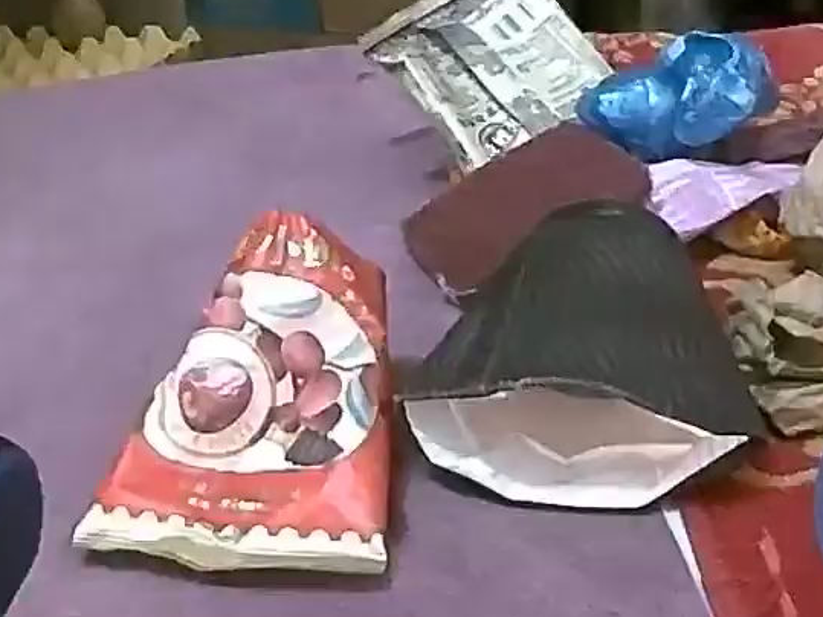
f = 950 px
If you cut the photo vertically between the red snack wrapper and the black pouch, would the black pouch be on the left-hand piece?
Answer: No
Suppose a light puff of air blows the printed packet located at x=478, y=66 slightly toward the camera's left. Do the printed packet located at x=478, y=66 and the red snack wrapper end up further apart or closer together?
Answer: Closer together
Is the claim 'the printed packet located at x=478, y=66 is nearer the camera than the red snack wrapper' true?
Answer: No
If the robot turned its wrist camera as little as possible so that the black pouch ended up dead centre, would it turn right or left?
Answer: Right
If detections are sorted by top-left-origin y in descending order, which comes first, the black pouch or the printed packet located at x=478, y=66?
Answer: The black pouch
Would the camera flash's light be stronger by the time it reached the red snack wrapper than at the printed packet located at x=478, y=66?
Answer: Yes
